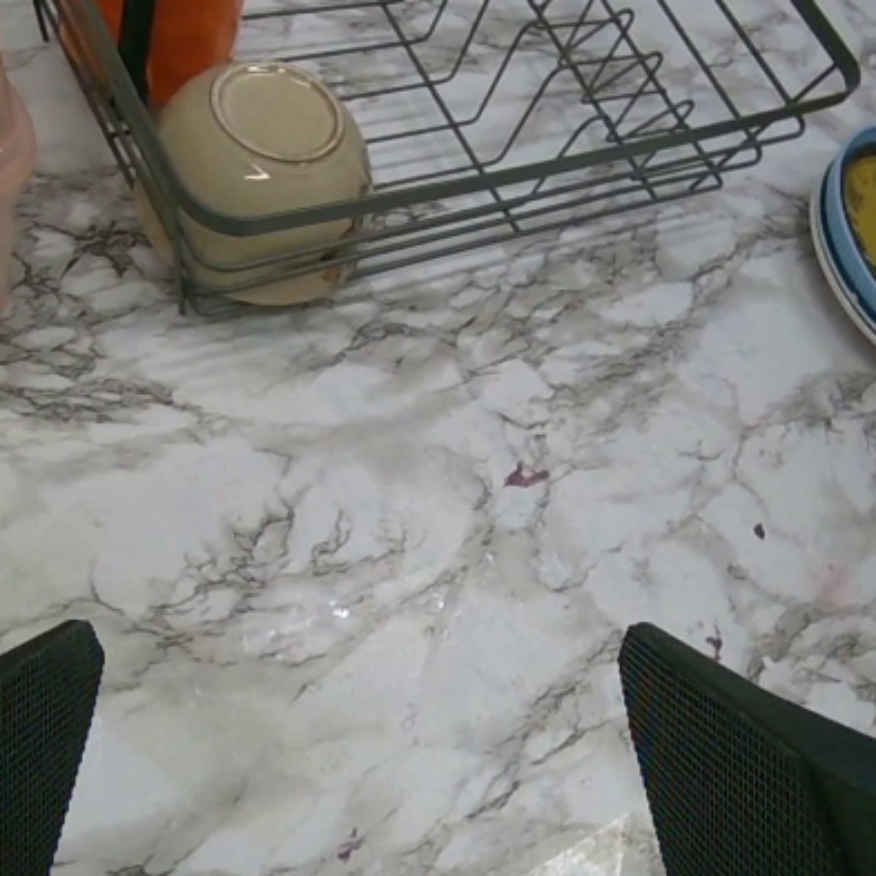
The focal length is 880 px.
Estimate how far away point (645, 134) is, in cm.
58.0
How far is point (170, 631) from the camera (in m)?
0.370
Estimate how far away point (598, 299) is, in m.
0.515
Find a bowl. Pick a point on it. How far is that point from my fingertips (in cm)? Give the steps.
Where the fingertips would meet: pixel (358, 642), depth ≈ 14.9 cm
Bowl: pixel (259, 141), depth ≈ 36.5 cm
Ahead = object depth - fingertip depth = 36.5 - 14.9 = 21.6 cm
Right of the fingertips ≈ -5.1 cm
Down from the fingertips ≈ -18.3 cm
Total distance = sqrt(ahead^2 + right^2 + down^2) = sqrt(21.6^2 + (-5.1)^2 + (-18.3)^2) = 28.8 cm
